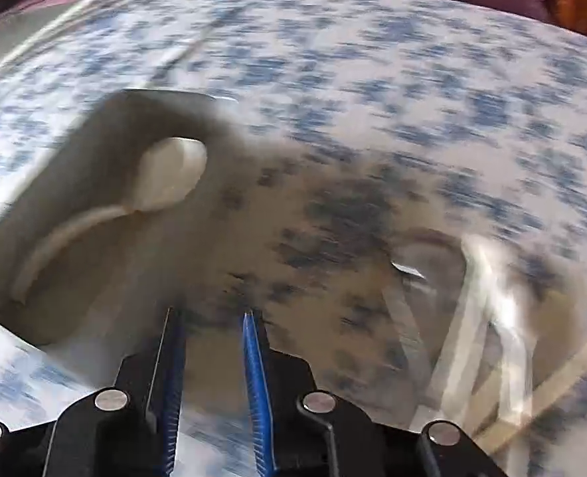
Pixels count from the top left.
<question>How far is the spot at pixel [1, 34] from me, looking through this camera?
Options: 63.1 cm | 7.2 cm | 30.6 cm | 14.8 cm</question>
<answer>63.1 cm</answer>
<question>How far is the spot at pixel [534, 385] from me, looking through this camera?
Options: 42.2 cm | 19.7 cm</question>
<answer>19.7 cm</answer>
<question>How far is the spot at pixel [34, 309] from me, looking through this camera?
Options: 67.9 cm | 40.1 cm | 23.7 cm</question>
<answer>23.7 cm</answer>
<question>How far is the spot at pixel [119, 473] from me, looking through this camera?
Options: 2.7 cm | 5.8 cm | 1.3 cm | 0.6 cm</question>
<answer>5.8 cm</answer>
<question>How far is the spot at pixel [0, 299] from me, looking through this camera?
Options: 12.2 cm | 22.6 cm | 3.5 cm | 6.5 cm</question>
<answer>22.6 cm</answer>
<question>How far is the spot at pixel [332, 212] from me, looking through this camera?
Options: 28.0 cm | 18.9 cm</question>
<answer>28.0 cm</answer>
